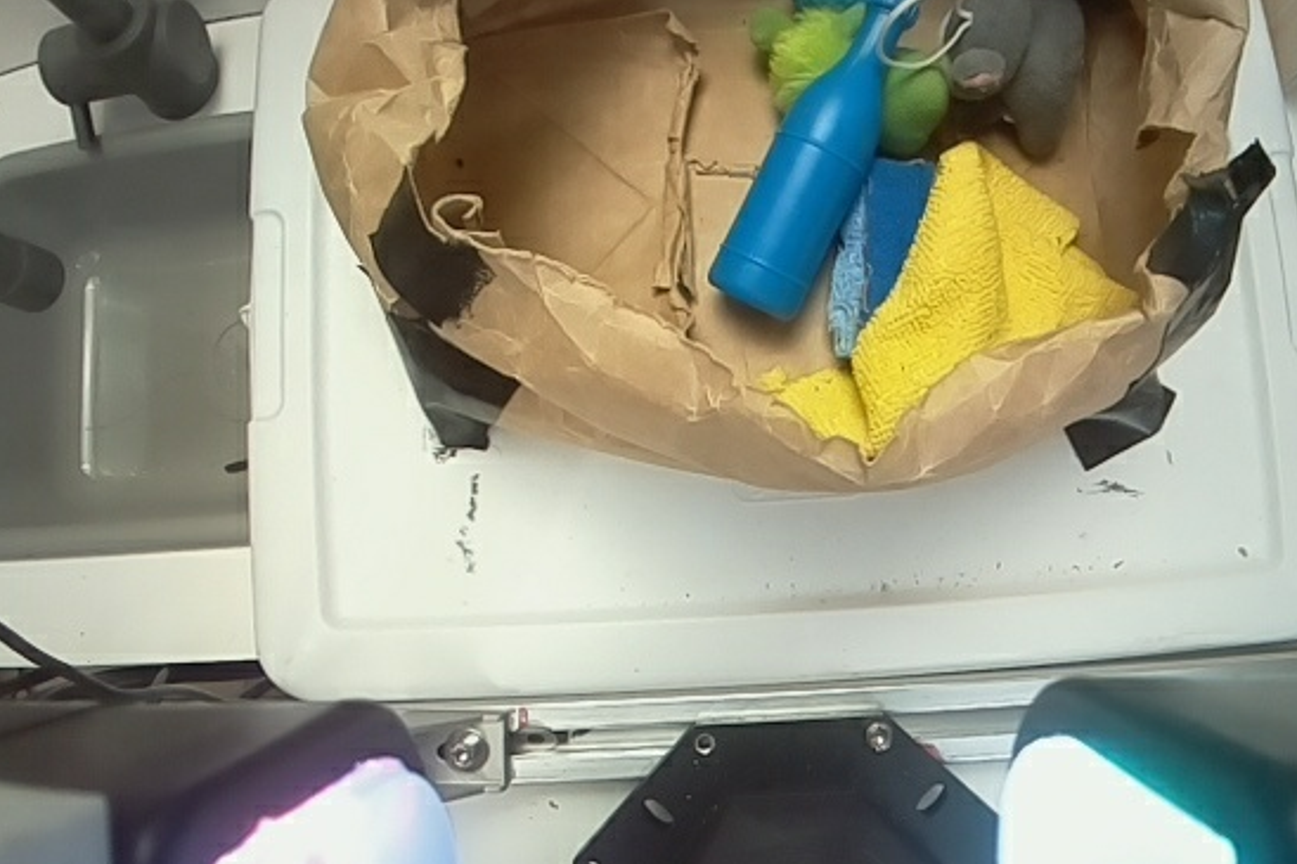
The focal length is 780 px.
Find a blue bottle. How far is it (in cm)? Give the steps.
Position in the image: (815, 169)
Edges: (782, 126), (869, 169)
Size in pixels = sqrt((869 - 782)**2 + (169 - 126)**2) = 97 px
Physical size ~ 3.2 cm
Distance from the camera = focal length * physical size / size in pixels = 780 * 3.2 / 97 = 25.7 cm
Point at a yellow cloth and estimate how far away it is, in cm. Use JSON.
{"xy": [999, 273], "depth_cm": 24.7}
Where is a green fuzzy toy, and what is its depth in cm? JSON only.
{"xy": [805, 48], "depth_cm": 26.4}
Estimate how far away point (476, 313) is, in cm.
17.9
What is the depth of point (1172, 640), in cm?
27.6
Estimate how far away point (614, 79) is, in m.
0.30
